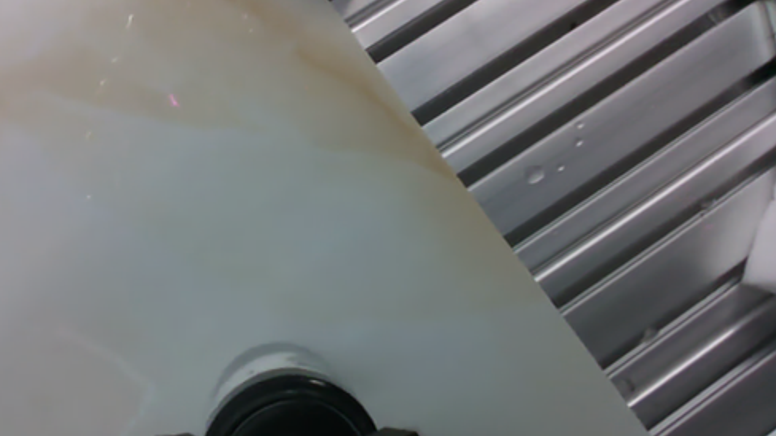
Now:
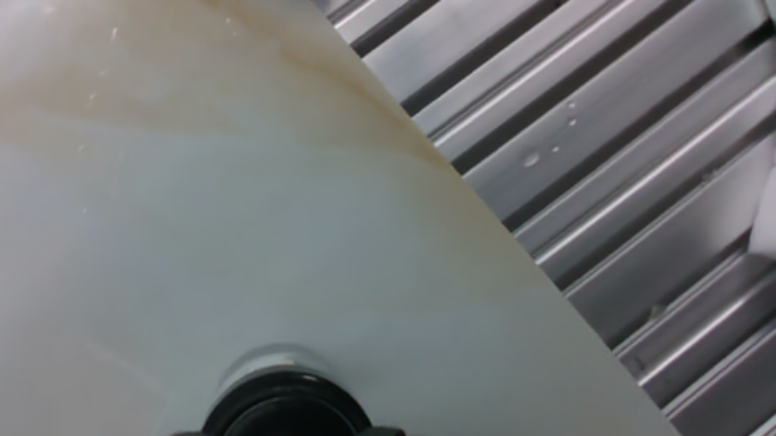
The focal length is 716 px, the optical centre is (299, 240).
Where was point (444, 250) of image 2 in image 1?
[445, 261]
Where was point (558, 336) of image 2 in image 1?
[552, 354]
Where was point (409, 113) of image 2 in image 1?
[419, 122]
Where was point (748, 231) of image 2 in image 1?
[743, 262]
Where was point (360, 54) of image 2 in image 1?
[374, 60]
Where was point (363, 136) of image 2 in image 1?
[373, 141]
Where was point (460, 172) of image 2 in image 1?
[465, 185]
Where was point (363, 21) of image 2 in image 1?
[380, 27]
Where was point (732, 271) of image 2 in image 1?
[725, 300]
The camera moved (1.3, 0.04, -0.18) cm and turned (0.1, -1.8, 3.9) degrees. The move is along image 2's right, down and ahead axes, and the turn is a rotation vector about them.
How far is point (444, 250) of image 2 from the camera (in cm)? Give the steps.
In image 1: (445, 261)
Lens distortion: small
Without the rotation = (445, 261) rotated by (-0.1, 1.8, -3.9) degrees = (470, 252)
Parallax in x = 470 - 444 = 26 px
Pixels from centre = 470 - 299 = 171 px
Depth = (focal length * move right - pixels from centre * move ahead) / parallax = (716 * 1.3 - 171 * (-0.18)) / 26 = (930.8 - (-30.78)) / 26 = 961.58 / 26 = 37.0 cm
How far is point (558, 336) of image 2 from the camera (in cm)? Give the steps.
In image 1: (552, 354)
Lens distortion: small
Without the rotation = (552, 354) rotated by (-0.1, 1.8, -3.9) degrees = (585, 338)
Parallax in x = 585 - 558 = 27 px
Pixels from centre = 585 - 299 = 286 px
Depth = (focal length * move right - pixels from centre * move ahead) / parallax = (716 * 1.3 - 286 * (-0.18)) / 27 = (930.8 - (-51.48)) / 27 = 982.28 / 27 = 36.4 cm
